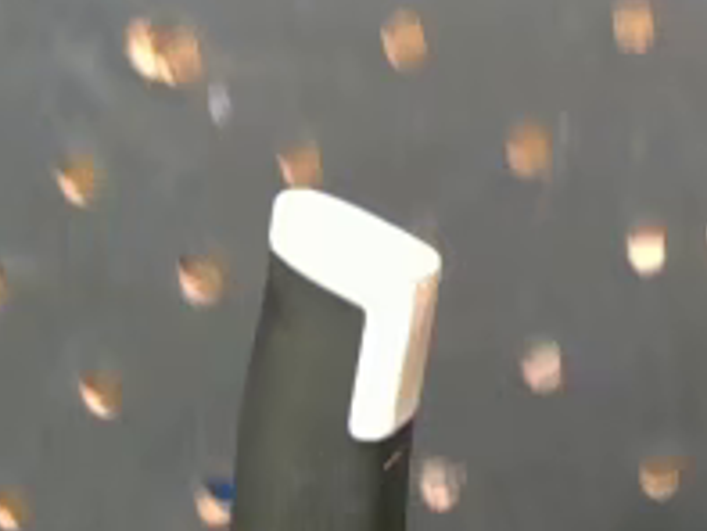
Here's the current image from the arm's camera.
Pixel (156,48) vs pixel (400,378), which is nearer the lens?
Pixel (400,378).
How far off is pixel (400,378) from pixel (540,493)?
Roughly 5.8 cm.
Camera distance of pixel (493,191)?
Roughly 13.5 cm.
